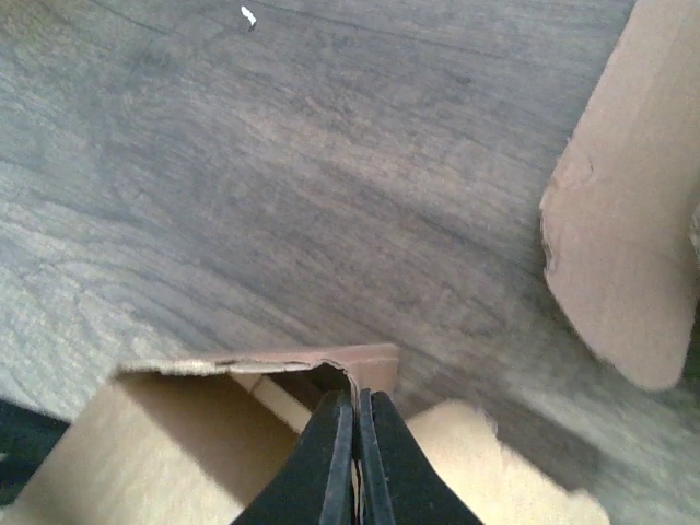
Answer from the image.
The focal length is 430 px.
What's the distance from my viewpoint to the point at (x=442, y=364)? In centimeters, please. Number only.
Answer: 16.6
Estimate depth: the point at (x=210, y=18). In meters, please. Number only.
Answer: 0.234
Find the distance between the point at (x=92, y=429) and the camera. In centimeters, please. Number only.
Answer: 9.8
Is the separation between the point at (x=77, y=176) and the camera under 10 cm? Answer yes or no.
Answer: no
